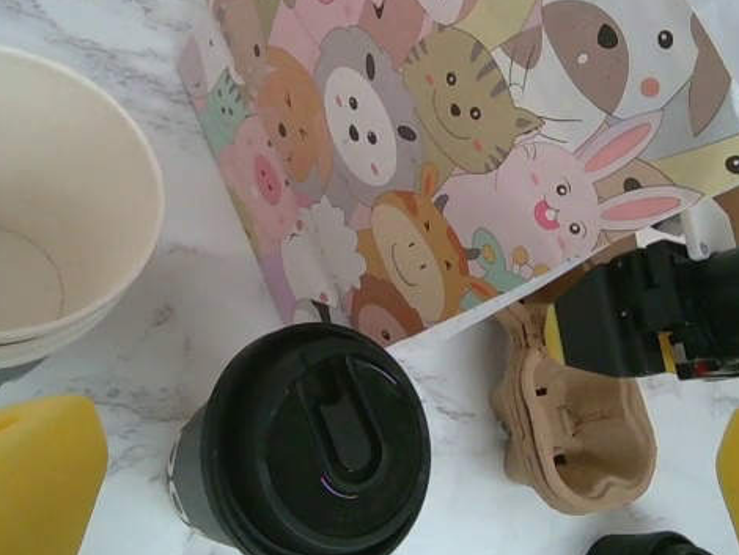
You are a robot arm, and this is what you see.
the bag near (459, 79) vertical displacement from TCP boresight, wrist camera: up 1.7 cm
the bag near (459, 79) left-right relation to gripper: right
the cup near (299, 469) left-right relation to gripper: left
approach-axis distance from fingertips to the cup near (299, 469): 6.7 cm
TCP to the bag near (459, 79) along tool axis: 14.3 cm
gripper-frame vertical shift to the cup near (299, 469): down 8.8 cm
